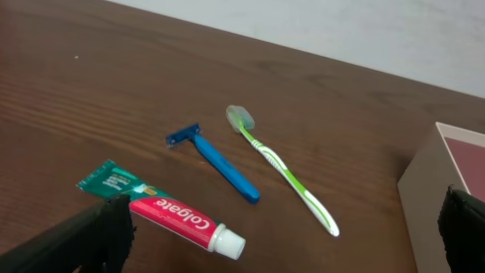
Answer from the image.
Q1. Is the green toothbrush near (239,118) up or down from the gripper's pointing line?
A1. Move down.

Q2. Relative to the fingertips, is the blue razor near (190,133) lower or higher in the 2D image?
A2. In the 2D image, the blue razor near (190,133) appears higher than the fingertips.

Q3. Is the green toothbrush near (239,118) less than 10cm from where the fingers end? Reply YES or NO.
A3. NO

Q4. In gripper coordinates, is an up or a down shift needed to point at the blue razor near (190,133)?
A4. Go down.

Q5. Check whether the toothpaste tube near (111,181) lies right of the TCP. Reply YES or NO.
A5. NO

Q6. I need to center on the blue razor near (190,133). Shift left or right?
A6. For the blue razor near (190,133), it's left.

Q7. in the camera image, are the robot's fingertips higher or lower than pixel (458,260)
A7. In the camera image, the robot's fingertips appear higher than pixel (458,260).

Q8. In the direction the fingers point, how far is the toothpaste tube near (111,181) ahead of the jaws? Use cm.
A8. 14.2cm from the fingertips.

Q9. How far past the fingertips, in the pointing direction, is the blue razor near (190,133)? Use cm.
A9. About 22.2cm.

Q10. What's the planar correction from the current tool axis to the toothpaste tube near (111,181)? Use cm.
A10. The gripper should go 14.4cm left and 11.5cm down.

